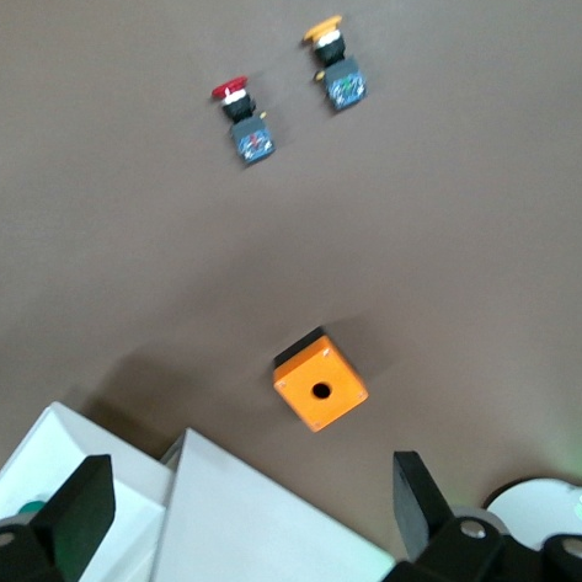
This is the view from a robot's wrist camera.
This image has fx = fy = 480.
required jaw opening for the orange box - 77 mm.
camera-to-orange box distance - 510 mm.
